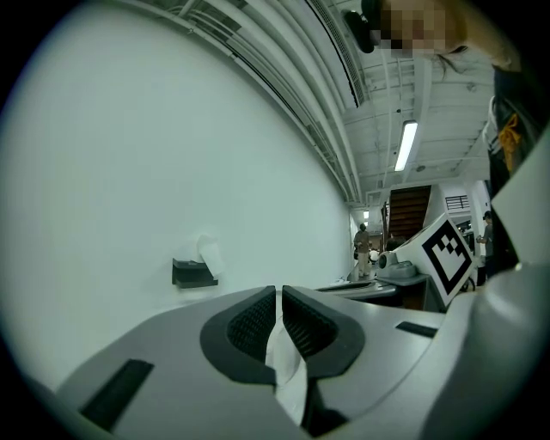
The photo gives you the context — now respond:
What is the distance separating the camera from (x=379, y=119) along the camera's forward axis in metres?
1.288

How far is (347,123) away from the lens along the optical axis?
1.539 metres

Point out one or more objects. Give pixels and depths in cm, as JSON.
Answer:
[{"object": "holder", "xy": [193, 273], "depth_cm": 40.6}]

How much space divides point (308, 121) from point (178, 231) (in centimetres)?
172.9

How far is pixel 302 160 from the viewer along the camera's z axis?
1.410 metres

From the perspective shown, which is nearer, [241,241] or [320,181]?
[241,241]

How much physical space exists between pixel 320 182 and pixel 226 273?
5.943 ft

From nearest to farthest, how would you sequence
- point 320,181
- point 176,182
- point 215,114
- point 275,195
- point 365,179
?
point 176,182, point 215,114, point 275,195, point 320,181, point 365,179

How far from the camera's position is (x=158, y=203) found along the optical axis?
1.212 ft

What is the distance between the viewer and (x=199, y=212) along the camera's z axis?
49.8 cm

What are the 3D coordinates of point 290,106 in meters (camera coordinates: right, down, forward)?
(0.148, -1.270, 1.171)

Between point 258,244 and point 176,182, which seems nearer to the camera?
point 176,182

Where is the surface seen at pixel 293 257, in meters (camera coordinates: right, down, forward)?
(0.139, 0.308, 1.054)

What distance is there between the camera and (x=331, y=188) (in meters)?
2.376

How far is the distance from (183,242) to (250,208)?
39.5cm

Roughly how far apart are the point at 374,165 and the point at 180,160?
10.600ft

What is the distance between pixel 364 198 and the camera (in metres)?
3.457

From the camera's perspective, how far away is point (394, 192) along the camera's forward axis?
2897mm
